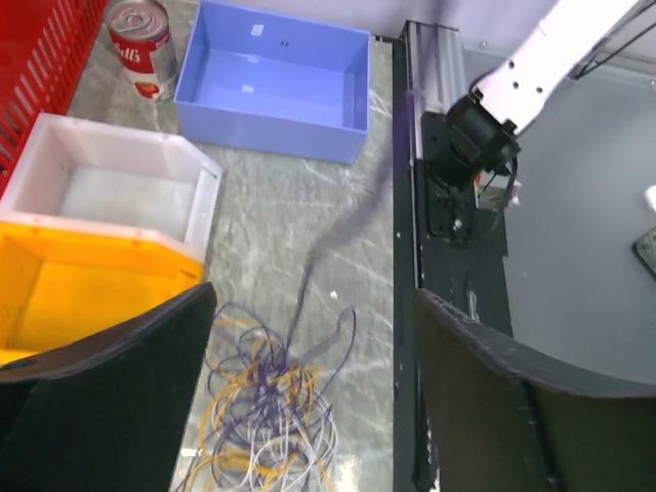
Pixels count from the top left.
Q1. is the yellow bin seen at (69, 284) left of the jaws
A1. Yes

Q2. What is the separation between the fingertips and the translucent white bin seen at (87, 176)? Answer in centimetres.
A2. About 42.8 cm

Q3. Please estimate how far the yellow bin seen at (69, 284) lies ahead of the gripper tips along its pointing axis. Answer in centimetres.
A3. About 15.2 cm

